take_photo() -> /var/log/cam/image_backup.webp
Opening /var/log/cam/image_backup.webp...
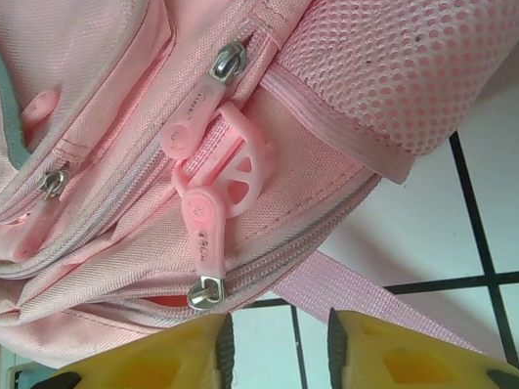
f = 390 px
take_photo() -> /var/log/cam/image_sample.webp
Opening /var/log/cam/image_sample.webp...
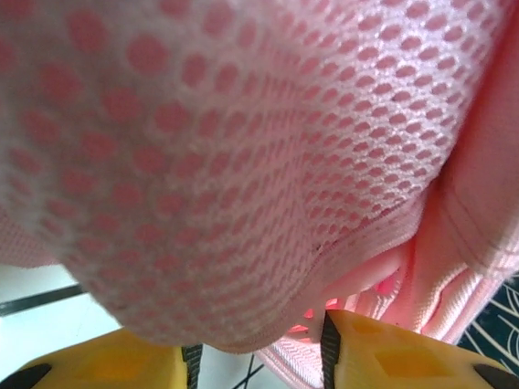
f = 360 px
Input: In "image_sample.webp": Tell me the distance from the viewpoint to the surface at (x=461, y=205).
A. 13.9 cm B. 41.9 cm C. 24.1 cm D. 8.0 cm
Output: D
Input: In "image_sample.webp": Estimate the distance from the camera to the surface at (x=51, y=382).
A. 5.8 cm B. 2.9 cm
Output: A
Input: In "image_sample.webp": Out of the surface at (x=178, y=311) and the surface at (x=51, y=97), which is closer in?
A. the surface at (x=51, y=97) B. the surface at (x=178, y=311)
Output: A
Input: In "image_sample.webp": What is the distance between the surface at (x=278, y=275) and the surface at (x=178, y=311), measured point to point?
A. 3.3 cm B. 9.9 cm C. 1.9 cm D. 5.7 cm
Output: C
